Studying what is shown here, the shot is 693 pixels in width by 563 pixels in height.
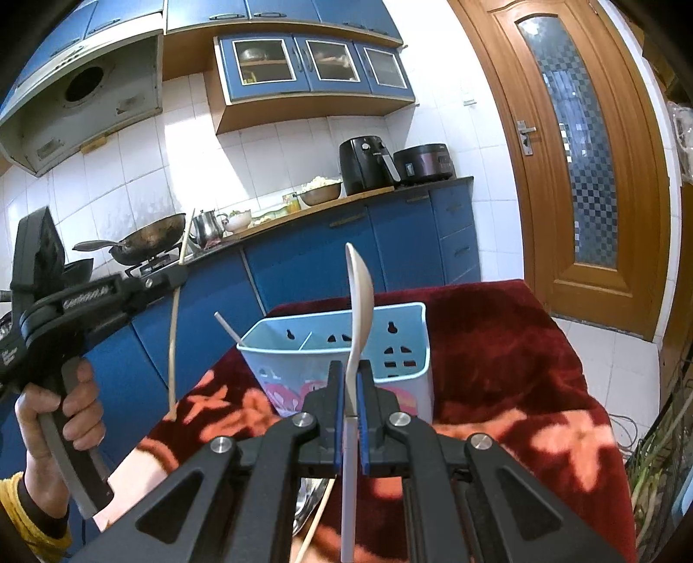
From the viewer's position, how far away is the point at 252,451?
69 millimetres

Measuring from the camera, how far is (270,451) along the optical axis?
6.4cm

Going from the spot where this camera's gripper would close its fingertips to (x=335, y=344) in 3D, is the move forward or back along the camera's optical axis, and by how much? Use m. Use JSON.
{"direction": "forward", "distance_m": 0.162}

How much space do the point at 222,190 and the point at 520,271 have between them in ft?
5.232

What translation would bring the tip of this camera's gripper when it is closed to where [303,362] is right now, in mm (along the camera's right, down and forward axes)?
(-40, 18, 99)

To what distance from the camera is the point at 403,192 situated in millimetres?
977

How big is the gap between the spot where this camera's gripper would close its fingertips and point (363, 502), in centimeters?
13.4

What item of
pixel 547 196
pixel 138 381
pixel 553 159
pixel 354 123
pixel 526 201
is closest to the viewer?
pixel 138 381

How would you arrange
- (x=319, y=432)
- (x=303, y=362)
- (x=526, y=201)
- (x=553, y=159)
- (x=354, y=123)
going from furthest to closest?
(x=354, y=123) → (x=526, y=201) → (x=553, y=159) → (x=303, y=362) → (x=319, y=432)

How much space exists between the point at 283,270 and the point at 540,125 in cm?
131.7

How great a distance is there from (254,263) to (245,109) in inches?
27.74

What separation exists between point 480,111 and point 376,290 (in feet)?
3.641

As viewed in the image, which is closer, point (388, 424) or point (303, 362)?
point (388, 424)

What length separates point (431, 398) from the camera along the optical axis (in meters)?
0.241

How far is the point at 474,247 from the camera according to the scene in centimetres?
138.4

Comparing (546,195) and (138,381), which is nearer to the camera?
(138,381)

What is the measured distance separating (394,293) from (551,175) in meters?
1.100

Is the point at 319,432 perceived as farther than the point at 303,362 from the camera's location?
No

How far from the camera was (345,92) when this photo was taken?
976mm

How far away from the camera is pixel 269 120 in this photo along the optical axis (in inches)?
41.69

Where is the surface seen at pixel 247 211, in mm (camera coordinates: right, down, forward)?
(-379, -338, 919)

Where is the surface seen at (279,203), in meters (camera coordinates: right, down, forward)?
(-0.338, -0.482, 1.225)

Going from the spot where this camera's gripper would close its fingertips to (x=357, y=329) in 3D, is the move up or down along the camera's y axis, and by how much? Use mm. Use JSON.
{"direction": "up", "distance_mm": 25}

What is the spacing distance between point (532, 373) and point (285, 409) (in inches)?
11.23

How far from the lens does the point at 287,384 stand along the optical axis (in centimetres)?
25.5

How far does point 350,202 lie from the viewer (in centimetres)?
84.4

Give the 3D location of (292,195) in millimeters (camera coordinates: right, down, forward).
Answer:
(-264, -508, 1194)
